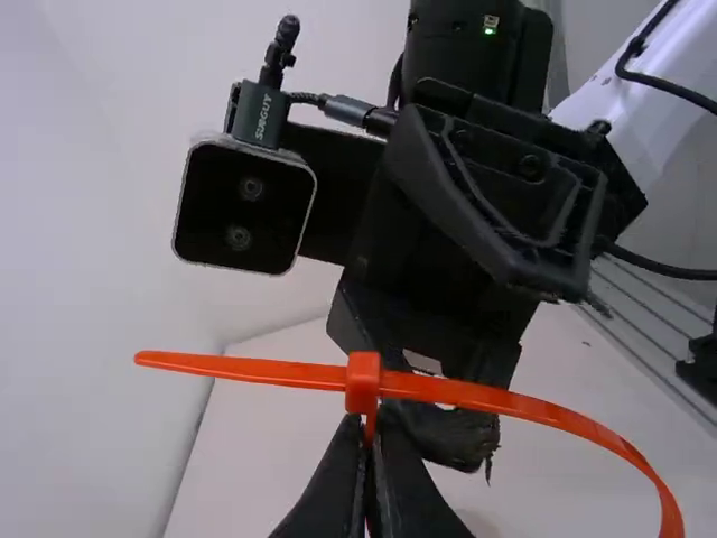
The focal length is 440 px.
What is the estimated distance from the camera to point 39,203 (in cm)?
57.1

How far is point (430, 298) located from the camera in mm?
156

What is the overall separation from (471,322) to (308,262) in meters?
0.78

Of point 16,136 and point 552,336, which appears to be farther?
point 552,336

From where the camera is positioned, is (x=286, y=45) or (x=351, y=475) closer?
(x=351, y=475)

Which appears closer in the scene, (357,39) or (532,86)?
(532,86)

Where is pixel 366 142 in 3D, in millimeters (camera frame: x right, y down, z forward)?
(-1, -48, 163)

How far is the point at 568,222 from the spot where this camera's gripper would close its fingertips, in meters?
0.07

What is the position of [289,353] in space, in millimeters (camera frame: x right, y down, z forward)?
(-158, 161, 879)

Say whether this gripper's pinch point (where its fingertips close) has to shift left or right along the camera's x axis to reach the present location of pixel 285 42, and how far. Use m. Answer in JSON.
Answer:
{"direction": "left", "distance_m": 0.026}

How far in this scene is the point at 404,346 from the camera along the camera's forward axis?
144mm

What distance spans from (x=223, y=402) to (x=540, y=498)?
0.56 m

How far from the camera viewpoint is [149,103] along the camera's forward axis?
75.0cm

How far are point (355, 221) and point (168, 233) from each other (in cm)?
78.2

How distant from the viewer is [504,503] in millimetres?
473

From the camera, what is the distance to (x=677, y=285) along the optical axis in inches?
25.94

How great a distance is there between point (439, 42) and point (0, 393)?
514 mm

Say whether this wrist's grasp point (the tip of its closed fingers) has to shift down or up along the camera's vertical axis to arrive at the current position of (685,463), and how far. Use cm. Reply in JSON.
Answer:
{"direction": "down", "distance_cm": 16.6}

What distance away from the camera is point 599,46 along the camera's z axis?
0.78 metres

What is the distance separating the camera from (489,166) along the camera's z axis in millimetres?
130

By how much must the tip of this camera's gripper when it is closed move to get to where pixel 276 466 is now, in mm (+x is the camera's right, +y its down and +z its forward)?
(-131, 240, 523)

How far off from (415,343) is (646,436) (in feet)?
1.61

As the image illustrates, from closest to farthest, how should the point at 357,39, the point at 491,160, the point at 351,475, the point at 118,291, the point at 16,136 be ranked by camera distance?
the point at 351,475 < the point at 491,160 < the point at 16,136 < the point at 118,291 < the point at 357,39

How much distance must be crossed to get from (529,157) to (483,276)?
4.2cm

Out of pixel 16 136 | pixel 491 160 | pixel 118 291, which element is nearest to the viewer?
pixel 491 160

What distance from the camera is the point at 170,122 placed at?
76.7 cm

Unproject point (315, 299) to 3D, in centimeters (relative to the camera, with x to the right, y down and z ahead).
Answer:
(-11.5, 5.7, 95.0)
